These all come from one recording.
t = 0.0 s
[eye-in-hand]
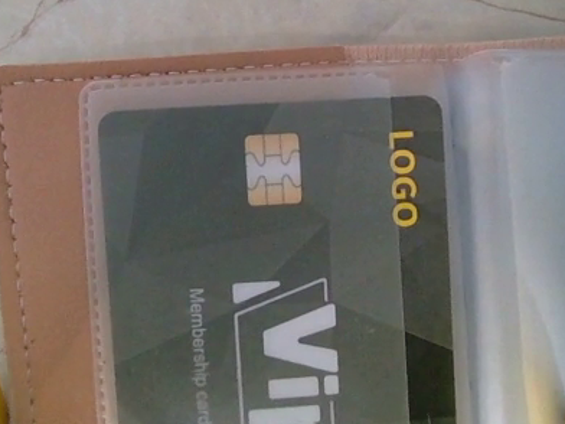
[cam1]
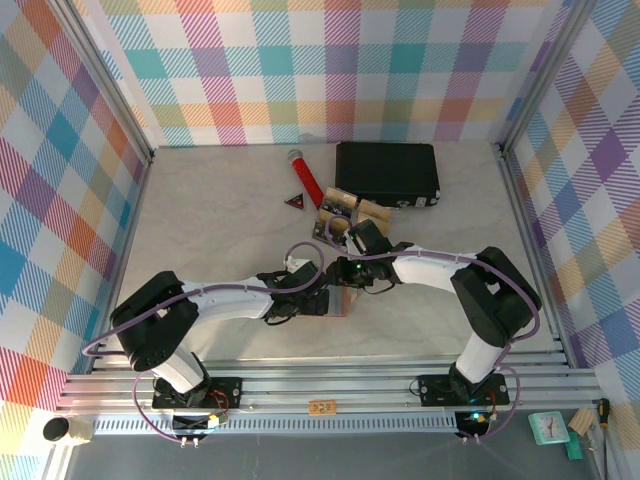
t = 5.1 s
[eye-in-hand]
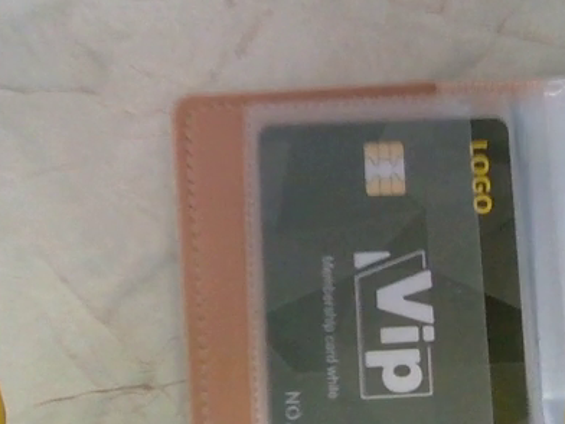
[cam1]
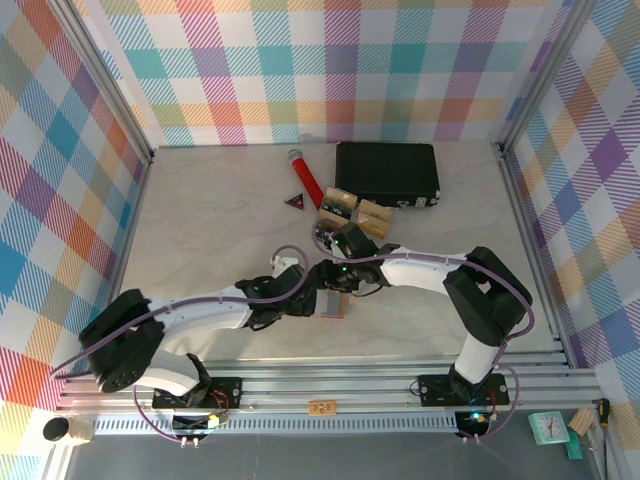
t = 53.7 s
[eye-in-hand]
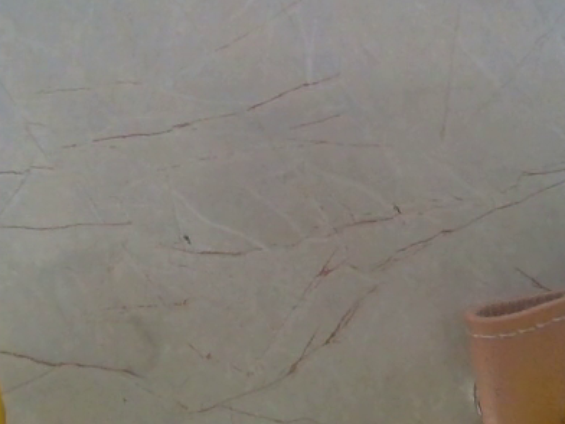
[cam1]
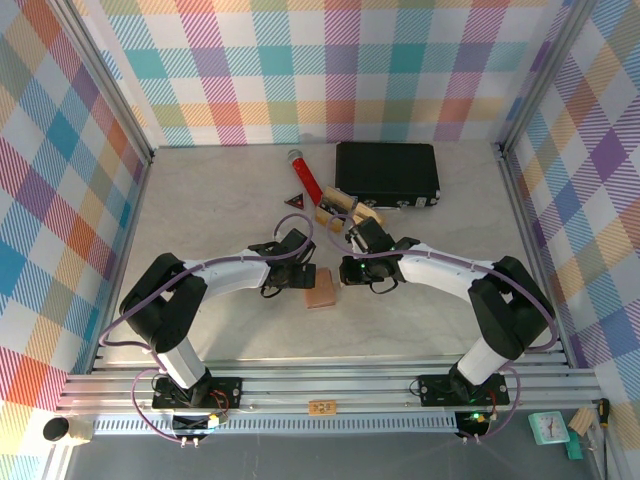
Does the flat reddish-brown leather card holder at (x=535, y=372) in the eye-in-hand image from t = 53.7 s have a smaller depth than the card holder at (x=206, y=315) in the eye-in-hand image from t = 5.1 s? Yes
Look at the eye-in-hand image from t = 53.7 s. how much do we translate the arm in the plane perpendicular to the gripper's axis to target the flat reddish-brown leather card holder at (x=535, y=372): Right 41 mm and up 4 mm
